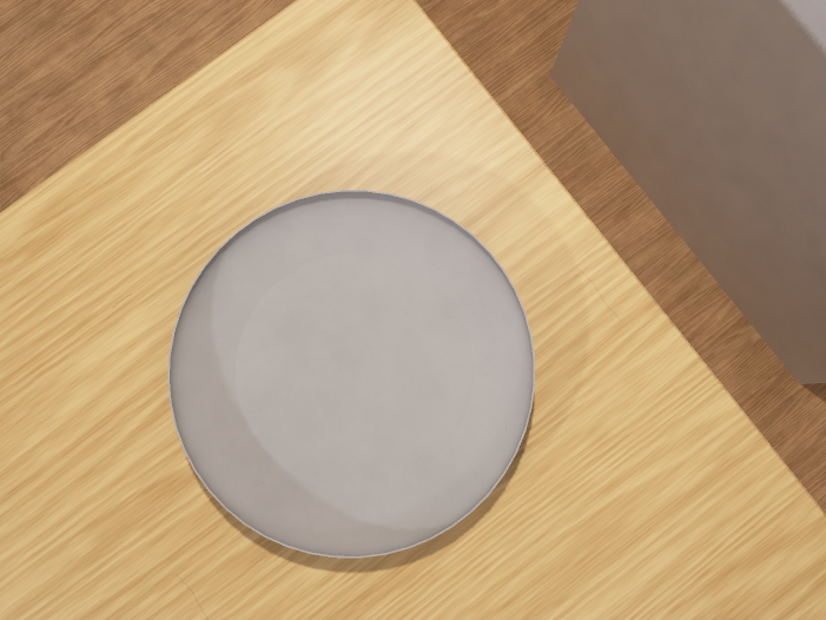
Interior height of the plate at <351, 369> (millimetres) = 23 mm
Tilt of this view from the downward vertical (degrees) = 6°
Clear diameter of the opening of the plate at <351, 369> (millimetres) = 241 mm
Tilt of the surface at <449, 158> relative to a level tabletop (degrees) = 0°
